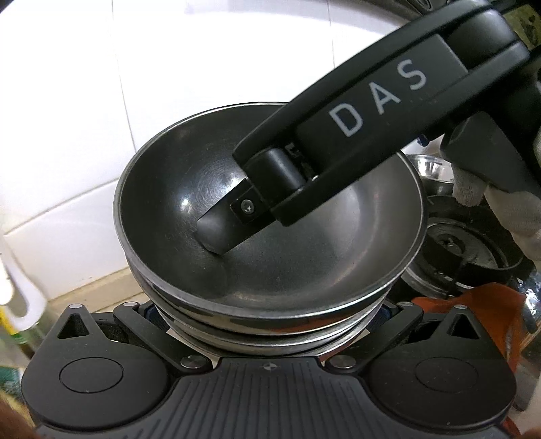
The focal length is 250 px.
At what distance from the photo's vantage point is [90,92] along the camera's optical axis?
0.801 ft

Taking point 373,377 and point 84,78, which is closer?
point 373,377

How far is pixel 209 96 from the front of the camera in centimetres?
33.4

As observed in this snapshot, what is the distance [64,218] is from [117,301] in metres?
0.155

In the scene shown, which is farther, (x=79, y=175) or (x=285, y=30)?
(x=285, y=30)

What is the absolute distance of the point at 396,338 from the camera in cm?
6.8

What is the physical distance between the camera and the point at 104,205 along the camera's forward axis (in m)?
0.324

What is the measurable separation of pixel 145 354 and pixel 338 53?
0.532 m

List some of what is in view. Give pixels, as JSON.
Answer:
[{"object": "gas burner", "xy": [467, 250]}, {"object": "orange cloth", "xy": [480, 304]}]

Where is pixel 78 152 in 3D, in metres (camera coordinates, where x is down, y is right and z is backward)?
(-0.107, -0.266, -0.271)

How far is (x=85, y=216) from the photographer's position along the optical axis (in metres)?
0.312

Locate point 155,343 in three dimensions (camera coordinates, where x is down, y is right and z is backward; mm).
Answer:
(35, -35, -67)

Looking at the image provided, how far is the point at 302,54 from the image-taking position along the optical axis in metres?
0.367

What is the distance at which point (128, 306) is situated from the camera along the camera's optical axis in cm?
8.7

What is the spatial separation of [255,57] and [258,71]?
26 mm

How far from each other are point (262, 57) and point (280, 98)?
3.02 inches

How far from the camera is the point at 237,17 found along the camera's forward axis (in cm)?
29.0

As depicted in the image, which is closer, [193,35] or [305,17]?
[193,35]
